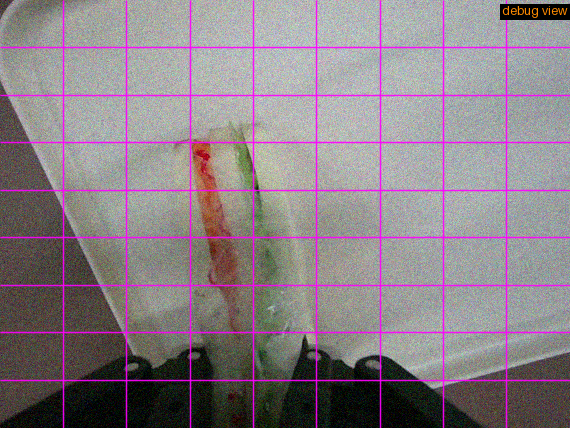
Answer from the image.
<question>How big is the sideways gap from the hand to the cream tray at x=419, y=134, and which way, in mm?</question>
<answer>82 millimetres right</answer>
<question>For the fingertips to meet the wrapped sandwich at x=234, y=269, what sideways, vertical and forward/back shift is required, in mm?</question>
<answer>8 millimetres left, 39 millimetres up, 27 millimetres back</answer>
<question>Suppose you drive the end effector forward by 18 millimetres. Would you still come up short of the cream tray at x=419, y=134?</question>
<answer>yes</answer>
